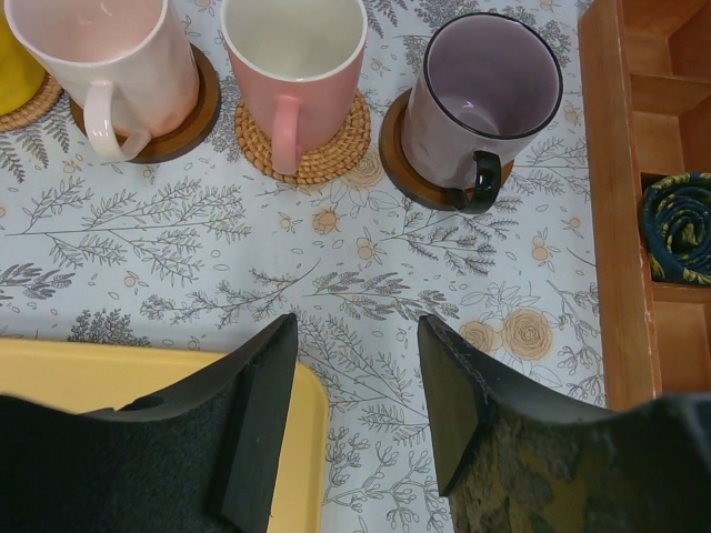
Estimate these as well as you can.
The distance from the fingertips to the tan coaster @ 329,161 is 21.3cm.
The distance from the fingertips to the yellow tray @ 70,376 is 23.9cm.
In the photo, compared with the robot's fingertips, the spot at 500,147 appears higher.
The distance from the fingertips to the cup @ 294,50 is 23.1cm.
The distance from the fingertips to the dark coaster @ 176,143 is 24.5cm.
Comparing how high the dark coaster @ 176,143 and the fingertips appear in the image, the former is higher.
